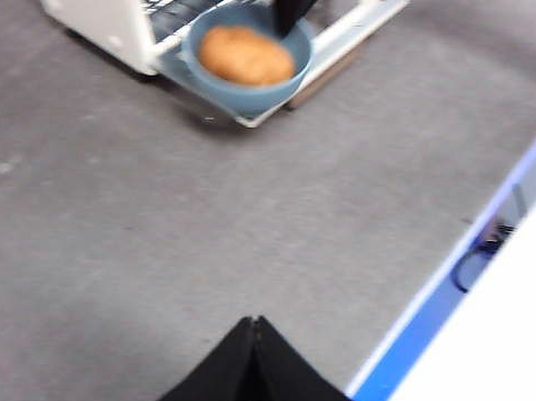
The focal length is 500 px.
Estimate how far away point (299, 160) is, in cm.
53.8
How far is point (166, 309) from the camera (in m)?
0.45
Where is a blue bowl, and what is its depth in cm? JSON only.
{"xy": [248, 100], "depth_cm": 50.6}
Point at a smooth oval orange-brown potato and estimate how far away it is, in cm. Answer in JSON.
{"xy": [240, 56], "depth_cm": 51.6}
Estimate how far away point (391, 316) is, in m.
0.43
